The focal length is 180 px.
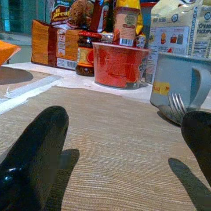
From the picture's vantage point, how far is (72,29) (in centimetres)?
47.9

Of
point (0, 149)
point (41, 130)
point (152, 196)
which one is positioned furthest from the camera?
point (0, 149)

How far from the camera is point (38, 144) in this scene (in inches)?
2.48

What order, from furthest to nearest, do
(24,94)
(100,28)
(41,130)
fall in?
(100,28) > (24,94) > (41,130)

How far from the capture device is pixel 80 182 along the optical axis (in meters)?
0.106

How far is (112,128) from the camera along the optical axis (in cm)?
17.8

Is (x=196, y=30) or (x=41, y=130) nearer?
(x=41, y=130)

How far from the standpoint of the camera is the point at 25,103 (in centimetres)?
21.5

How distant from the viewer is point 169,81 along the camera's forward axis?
0.236m

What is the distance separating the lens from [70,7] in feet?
1.523

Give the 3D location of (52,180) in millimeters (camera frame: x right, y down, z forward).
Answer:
(-22, 32, 77)

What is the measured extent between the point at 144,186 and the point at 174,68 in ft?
0.555

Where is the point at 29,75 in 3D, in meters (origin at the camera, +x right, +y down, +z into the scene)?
(-0.151, -0.059, 0.357)

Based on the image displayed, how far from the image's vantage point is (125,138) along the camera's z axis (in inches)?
6.31

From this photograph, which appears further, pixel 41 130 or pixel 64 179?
pixel 64 179

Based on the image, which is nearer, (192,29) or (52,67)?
(192,29)

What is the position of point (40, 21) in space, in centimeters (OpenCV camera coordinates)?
(-18.2, -23.5, 50.2)

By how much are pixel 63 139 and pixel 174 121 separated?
6.03 inches

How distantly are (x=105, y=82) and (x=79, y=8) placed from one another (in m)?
0.232

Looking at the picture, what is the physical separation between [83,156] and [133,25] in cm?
32.0

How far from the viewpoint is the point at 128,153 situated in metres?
0.139

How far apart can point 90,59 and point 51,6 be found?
0.672 ft
